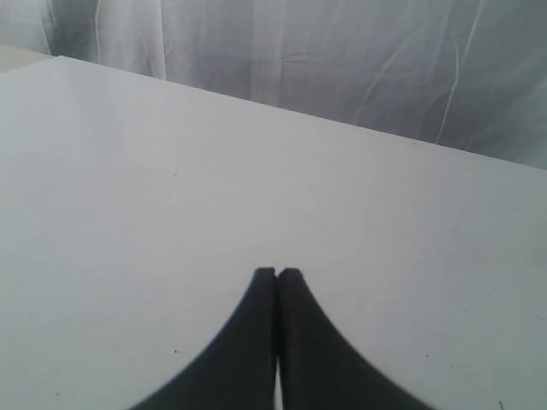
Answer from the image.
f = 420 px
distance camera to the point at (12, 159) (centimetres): 48.9
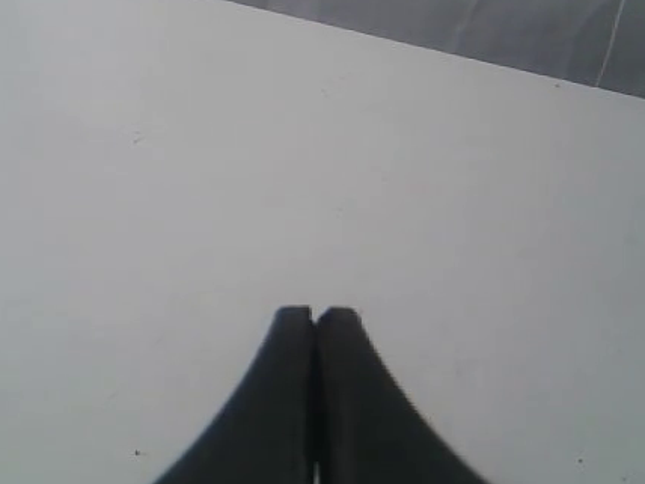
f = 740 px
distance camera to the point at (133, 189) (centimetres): 44.6
